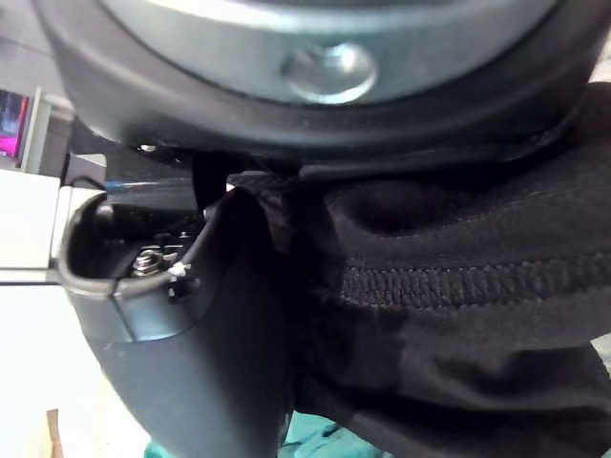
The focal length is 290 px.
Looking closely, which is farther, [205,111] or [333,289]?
[333,289]

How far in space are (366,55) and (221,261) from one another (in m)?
0.048

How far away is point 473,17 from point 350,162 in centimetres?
3.1

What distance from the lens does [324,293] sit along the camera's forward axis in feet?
0.283

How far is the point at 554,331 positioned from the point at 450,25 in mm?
67

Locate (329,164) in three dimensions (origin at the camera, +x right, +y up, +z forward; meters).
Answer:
(0.004, 0.016, 0.065)

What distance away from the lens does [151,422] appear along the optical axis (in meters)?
0.065

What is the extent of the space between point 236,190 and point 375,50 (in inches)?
1.69

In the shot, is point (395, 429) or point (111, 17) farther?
point (395, 429)

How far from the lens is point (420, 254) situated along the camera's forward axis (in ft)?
0.238

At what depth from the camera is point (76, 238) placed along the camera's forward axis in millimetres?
61

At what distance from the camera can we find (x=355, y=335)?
0.085 metres

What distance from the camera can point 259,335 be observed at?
7.3 cm

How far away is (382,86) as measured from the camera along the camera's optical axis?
0.161ft

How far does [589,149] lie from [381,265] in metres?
0.051

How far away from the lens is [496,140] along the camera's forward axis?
0.201ft

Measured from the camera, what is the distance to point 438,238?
0.069 m

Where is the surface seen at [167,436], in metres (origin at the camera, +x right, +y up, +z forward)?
(-0.034, -0.048, 0.067)

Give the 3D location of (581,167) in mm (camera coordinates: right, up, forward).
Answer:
(57, 14, 60)

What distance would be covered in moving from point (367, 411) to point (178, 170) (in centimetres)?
8.8

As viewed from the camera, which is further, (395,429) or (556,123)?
(395,429)
